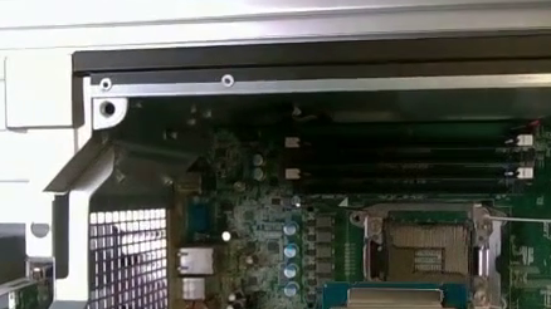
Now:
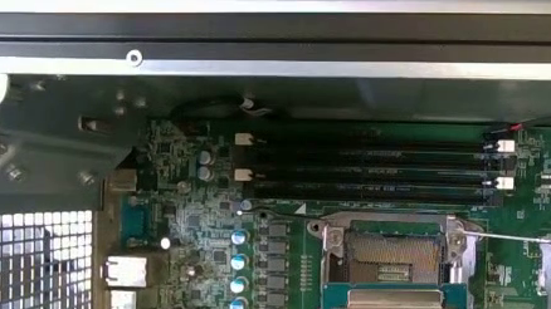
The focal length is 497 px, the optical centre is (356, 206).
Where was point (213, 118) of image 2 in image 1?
[263, 125]
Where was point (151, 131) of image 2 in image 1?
[210, 138]
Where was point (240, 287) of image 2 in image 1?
[293, 272]
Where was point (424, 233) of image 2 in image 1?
[454, 219]
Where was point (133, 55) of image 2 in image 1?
[227, 79]
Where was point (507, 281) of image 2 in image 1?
[530, 261]
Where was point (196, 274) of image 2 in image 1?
[253, 262]
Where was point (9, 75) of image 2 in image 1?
[128, 98]
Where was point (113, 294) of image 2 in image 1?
[185, 281]
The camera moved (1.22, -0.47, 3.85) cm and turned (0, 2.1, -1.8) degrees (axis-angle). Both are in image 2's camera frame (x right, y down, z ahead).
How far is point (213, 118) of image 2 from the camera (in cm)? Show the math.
Match in image 1: (263, 125)
Lens distortion: small
Without the rotation = (263, 125) rotated by (0, -2.1, 1.8) degrees = (247, 121)
Shift in x = 247 − 213 = 34 px
Pixels from centre = 247 − 356 = -109 px
Depth = (focal length × move right − pixels from centre × move ahead) / shift = (497 × 1.22 − (-109) × 3.85) / 34 = (606.34 − (-419.65)) / 34 = 1025.99 / 34 = 30.2 cm
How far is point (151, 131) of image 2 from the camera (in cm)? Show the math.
Match in image 1: (210, 138)
Lens distortion: small
Without the rotation = (210, 138) rotated by (0, -2.1, 1.8) degrees = (192, 132)
Shift in x = 192 − 151 = 41 px
Pixels from centre = 192 − 356 = -164 px
Depth = (focal length × move right − pixels from centre × move ahead) / shift = (497 × 1.22 − (-164) × 3.85) / 41 = (606.34 − (-631.4)) / 41 = 1237.74 / 41 = 30.2 cm
